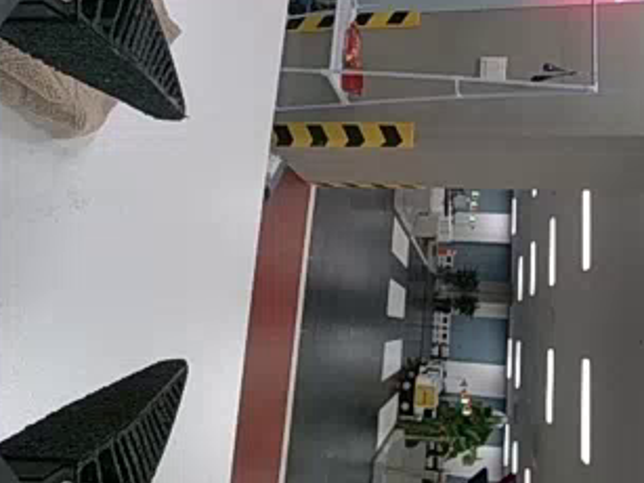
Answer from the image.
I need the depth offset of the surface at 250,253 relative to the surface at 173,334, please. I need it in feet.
0.5 feet
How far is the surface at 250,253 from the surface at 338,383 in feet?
12.6 feet
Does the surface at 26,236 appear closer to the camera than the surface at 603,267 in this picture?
yes
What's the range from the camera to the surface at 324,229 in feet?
11.7 feet
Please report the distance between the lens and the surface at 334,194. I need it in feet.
12.5 feet
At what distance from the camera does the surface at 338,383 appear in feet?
13.9 feet
